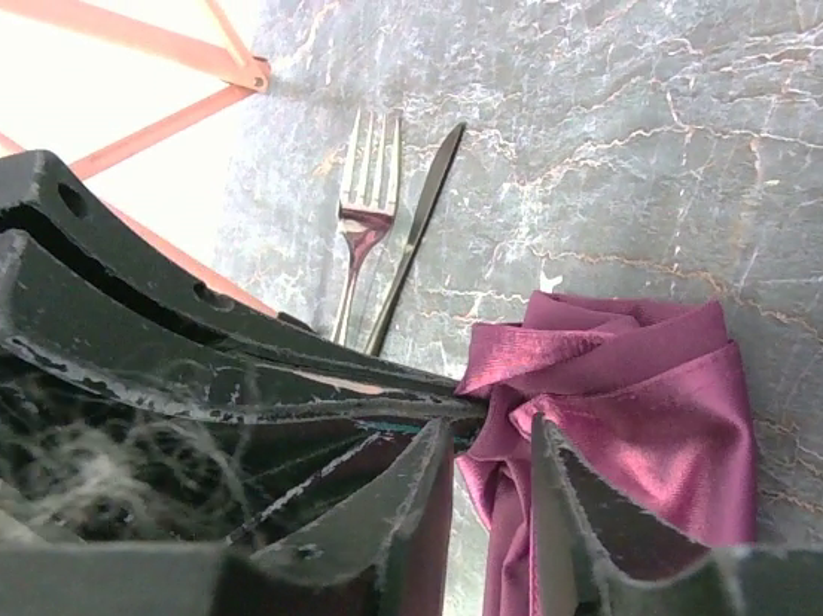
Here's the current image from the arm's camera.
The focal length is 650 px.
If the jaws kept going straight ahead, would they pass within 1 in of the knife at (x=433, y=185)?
no

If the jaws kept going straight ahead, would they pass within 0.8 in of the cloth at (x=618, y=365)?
no

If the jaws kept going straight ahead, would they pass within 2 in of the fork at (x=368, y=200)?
no

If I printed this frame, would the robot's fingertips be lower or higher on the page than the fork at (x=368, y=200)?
lower

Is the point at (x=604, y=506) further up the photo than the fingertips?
no

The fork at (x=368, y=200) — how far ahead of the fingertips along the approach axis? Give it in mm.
191 mm

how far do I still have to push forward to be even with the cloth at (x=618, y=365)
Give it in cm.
1.3 cm

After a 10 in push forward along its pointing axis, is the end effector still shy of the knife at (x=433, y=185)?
no

